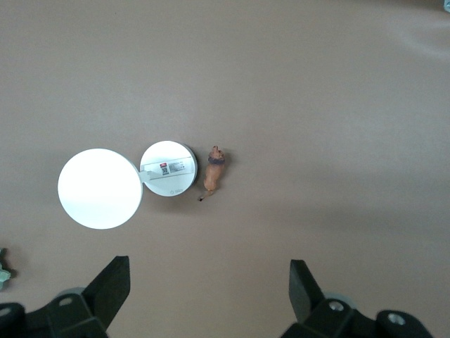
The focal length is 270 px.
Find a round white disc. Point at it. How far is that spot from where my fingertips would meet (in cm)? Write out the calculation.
Where the fingertips would meet: pixel (210, 275), depth ≈ 16.4 cm
Round white disc: pixel (99, 183), depth ≈ 38.6 cm
Ahead = object depth − fingertip depth = 38.6 − 16.4 = 22.2 cm
Right of the fingertips ≈ -17.2 cm
Down from the fingertips ≈ -4.6 cm
Distance = √(ahead² + right² + down²) = √(22.2² + (-17.2)² + (-4.6)²) = 28.5 cm
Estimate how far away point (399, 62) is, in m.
0.57
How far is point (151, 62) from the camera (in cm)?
58.4
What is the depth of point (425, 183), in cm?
59.4
